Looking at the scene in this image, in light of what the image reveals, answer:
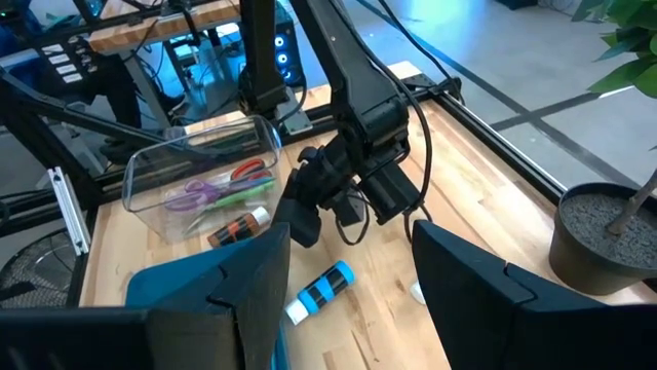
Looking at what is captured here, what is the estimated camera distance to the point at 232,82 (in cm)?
247.1

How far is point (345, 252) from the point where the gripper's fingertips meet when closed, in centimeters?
40.1

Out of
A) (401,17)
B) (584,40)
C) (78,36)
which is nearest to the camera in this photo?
(78,36)

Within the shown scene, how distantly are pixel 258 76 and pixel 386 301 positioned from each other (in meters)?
0.396

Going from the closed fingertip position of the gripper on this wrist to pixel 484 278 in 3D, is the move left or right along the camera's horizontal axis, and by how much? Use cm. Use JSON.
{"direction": "right", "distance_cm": 2.2}

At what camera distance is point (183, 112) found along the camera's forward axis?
229.2 centimetres

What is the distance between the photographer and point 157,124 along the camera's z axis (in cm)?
182.8

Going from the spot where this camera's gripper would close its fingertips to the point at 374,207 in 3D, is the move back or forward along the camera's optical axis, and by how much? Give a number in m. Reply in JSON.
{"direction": "forward", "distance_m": 0.304}

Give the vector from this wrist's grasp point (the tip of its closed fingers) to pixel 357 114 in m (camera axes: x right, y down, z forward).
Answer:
(0.021, -0.088, 0.237)

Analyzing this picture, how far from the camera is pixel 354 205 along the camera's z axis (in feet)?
1.557

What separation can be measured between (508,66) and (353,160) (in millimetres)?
2484

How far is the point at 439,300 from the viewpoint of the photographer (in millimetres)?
88

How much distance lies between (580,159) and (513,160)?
4.775 ft

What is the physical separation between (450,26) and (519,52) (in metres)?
0.722

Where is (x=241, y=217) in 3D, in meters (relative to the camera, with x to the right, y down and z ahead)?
(-0.142, 0.059, 0.560)

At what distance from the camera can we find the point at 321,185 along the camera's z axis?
17.32 inches

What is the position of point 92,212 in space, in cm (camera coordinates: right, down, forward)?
(-44.3, 5.7, 62.8)

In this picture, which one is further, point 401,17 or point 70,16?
point 401,17

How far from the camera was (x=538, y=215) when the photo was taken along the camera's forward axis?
50.0cm

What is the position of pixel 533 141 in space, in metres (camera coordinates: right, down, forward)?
(1.123, -0.222, 1.805)

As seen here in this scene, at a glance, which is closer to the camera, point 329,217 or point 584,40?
point 329,217

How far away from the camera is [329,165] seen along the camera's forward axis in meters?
0.430

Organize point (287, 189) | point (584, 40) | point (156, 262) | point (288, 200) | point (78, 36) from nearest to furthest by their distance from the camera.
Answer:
point (288, 200) → point (287, 189) → point (156, 262) → point (78, 36) → point (584, 40)

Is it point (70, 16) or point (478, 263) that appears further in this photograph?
point (70, 16)

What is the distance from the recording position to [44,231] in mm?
977

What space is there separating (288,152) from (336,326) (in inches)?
14.28

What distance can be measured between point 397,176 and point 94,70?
1.644 meters
